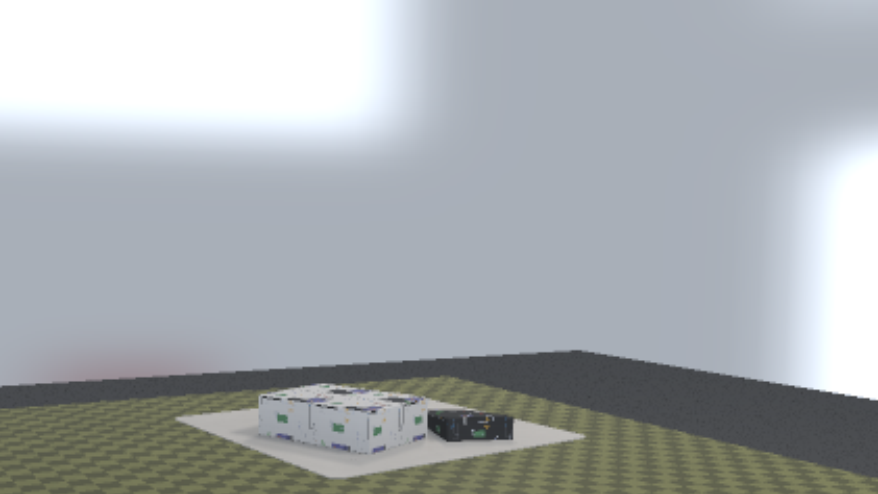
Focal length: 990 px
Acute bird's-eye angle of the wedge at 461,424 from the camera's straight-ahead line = 18 deg
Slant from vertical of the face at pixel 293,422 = 0 deg
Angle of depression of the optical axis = 1 deg
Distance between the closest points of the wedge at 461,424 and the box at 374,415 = 0.014 m
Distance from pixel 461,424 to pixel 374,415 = 0.109 m
